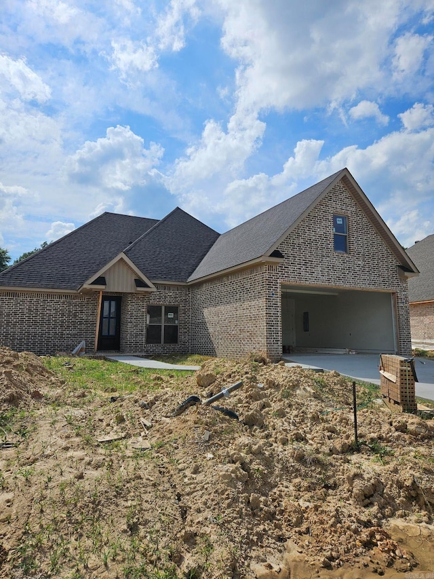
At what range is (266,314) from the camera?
1247 centimetres

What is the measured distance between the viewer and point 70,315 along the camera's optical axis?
1633 cm

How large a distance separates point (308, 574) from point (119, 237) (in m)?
19.2

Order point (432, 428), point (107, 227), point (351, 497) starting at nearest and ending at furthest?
1. point (351, 497)
2. point (432, 428)
3. point (107, 227)

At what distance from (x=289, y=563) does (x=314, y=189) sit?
14008 millimetres

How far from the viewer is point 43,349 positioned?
1577 centimetres

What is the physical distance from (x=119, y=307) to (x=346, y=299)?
11426 millimetres

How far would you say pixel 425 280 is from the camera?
2317 cm

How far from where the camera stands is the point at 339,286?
14.4m

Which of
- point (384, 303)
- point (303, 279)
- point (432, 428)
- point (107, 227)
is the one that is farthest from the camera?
point (107, 227)

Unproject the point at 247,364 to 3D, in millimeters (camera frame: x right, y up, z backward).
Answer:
(776, -1875, -9406)

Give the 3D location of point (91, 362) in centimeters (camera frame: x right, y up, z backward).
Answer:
(-445, -258, -1331)

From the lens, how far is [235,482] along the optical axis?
4.30m

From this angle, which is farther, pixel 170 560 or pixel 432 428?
pixel 432 428

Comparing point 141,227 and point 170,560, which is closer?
point 170,560

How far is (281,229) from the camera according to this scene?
13.7 meters

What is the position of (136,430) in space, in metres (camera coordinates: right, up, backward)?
(-1.27, -2.22, -5.93)

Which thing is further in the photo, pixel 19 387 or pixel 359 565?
pixel 19 387

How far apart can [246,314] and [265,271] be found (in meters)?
1.81

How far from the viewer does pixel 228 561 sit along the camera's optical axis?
329 cm

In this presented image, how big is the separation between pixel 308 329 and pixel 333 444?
59.7 ft

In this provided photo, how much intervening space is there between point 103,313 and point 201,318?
465cm

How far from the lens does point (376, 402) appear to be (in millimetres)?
7355
